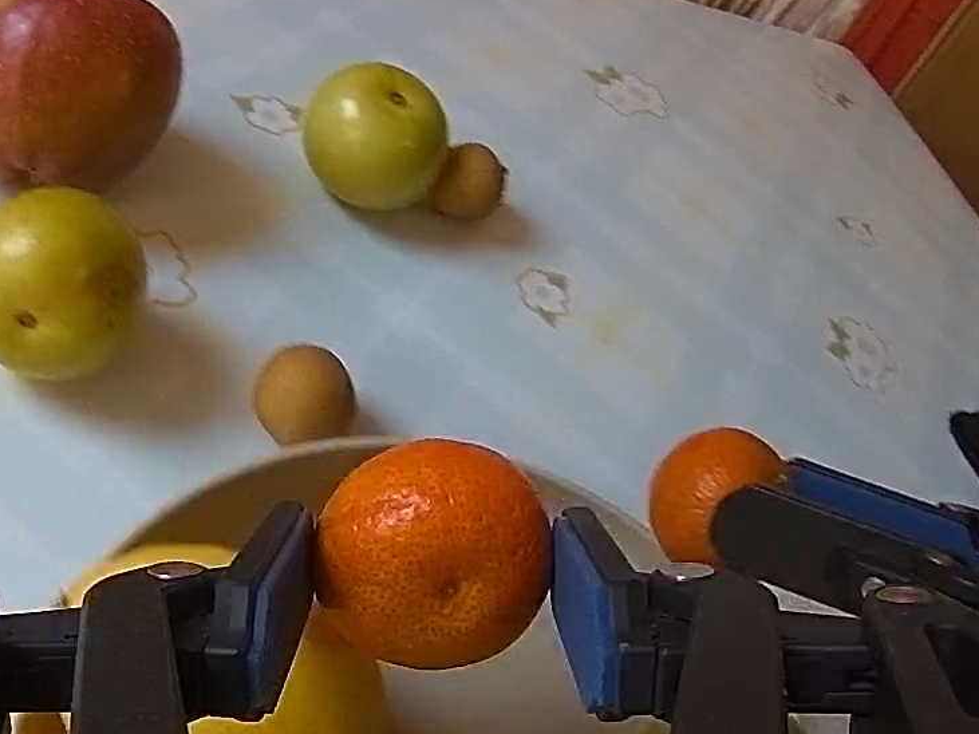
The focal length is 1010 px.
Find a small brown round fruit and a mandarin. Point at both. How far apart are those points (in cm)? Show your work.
Small brown round fruit: pixel (302, 394), depth: about 24.8 cm
Mandarin: pixel (433, 552), depth: about 13.6 cm
Difference in the image plane: about 3.3 cm
Depth difference = 24.8 - 13.6 = 11.2 cm
Distance = sqrt(difference in the image plane^2 + depth difference^2) = sqrt(3.3^2 + 11.2^2) = 11.7 cm
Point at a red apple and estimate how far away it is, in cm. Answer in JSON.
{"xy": [60, 82], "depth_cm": 24.6}
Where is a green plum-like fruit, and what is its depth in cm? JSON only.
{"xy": [54, 283], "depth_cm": 21.6}
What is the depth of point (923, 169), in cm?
58.6
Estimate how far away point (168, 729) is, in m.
0.073
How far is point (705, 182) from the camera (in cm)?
44.3
